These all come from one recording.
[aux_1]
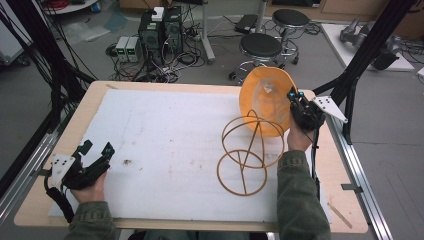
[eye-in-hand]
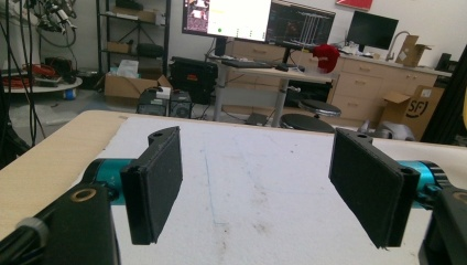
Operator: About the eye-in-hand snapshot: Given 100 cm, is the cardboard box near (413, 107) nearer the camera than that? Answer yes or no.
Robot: no
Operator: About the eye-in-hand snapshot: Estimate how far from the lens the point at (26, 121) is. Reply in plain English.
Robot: Roughly 176 cm.
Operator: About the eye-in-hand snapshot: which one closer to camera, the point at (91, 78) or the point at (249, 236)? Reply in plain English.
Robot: Going with the point at (249, 236).
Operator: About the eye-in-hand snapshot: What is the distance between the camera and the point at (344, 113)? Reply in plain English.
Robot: Approximately 306 cm.
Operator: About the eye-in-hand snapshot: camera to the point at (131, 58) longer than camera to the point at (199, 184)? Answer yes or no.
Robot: yes
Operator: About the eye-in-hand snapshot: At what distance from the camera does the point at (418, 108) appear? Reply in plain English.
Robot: The camera is 269 cm from the point at (418, 108).
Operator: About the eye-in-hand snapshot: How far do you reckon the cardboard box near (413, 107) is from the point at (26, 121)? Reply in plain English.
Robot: Around 371 cm, point to point.
